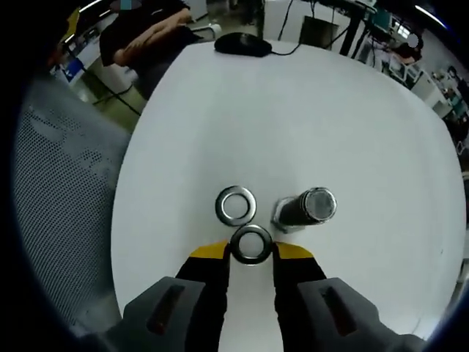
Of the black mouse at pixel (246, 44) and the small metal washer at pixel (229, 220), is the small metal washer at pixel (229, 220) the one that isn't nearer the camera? no
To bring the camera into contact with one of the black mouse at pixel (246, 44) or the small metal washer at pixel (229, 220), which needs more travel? the black mouse
